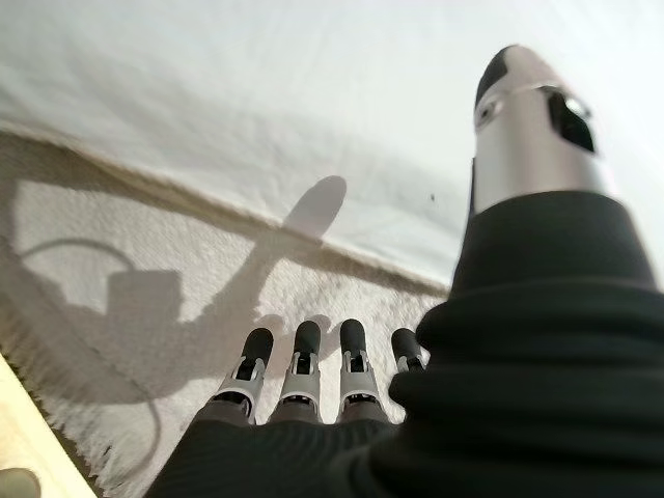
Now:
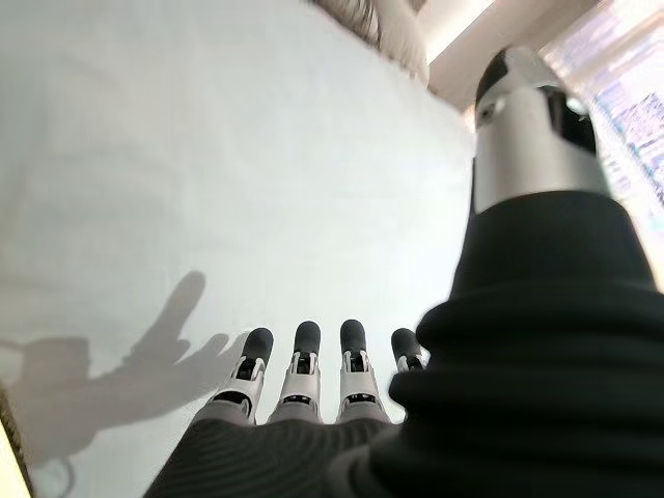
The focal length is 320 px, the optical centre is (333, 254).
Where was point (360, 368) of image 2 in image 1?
on the gripper
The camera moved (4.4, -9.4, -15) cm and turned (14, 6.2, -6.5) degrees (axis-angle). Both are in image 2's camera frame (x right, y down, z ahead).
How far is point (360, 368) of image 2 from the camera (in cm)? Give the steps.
Match in image 1: it moves with the camera, so can't triangulate
Estimated depth ≈ 13.9 cm
